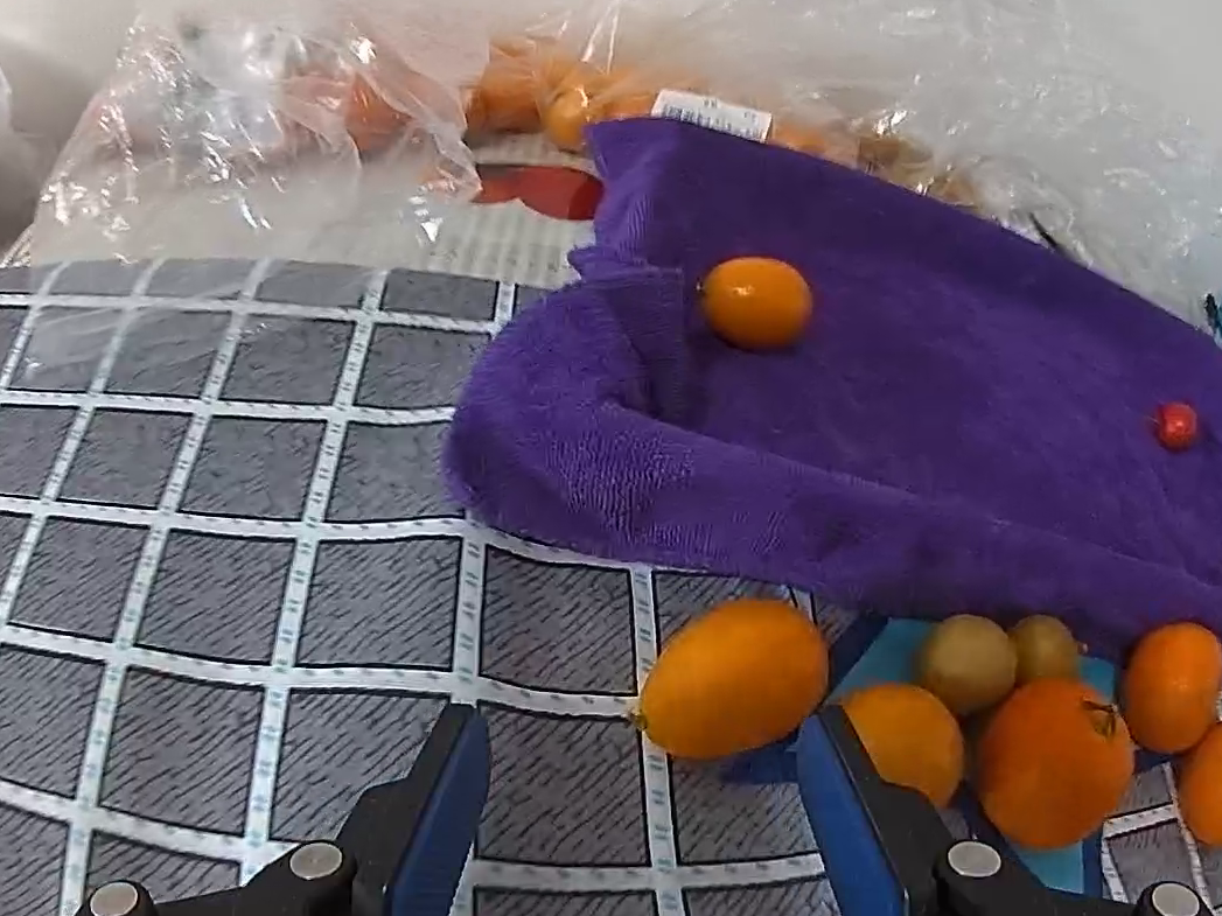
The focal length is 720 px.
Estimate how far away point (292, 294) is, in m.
0.200
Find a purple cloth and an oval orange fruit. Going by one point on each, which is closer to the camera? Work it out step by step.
Purple cloth: pixel (950, 447), depth: about 22.9 cm
Oval orange fruit: pixel (744, 673), depth: about 13.9 cm
Comparison: 13.9 < 22.9
Closer to the camera: oval orange fruit
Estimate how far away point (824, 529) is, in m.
0.163
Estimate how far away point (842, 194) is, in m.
0.284
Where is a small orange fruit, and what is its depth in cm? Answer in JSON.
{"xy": [905, 726], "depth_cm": 13.8}
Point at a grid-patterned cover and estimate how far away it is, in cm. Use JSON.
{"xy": [127, 610], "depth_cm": 13.8}
